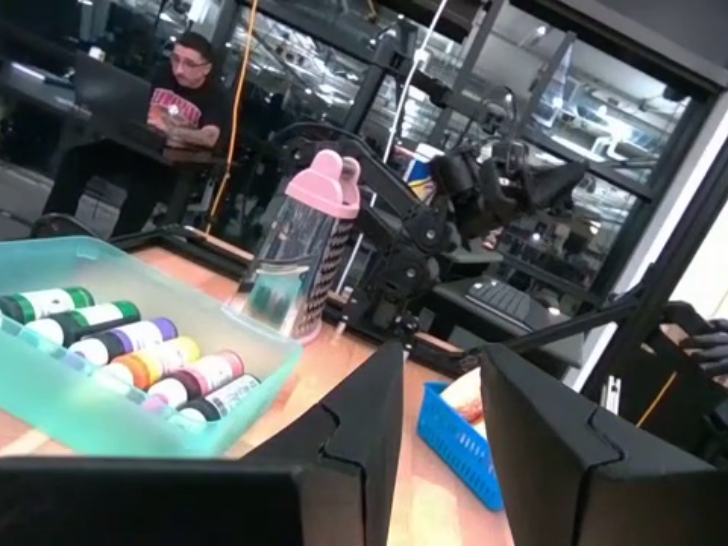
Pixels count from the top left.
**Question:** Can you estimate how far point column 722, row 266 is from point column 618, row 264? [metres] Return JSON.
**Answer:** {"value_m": 0.67}

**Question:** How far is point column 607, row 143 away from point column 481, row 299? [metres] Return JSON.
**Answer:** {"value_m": 2.87}

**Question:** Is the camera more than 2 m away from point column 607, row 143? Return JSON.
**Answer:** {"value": true}

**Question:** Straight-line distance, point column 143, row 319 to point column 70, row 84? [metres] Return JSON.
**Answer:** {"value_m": 2.25}

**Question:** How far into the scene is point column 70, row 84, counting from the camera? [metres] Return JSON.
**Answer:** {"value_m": 2.26}

